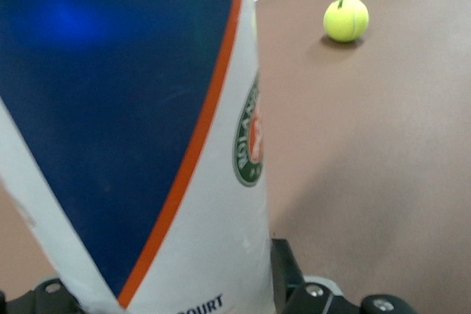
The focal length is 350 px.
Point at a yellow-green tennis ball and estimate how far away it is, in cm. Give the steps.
Pixel: (345, 21)
Endpoints: (323, 19), (368, 19)
Apparent size = 368 - 323 = 45 px
Real size ~ 6.8 cm
Depth = focal length * real size / apparent size = 350 * 6.8 / 45 = 52.9 cm
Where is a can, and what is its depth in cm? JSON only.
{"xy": [90, 39], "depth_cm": 6.4}
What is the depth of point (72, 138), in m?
0.072
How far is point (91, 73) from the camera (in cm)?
6.7
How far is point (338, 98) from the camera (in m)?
0.456
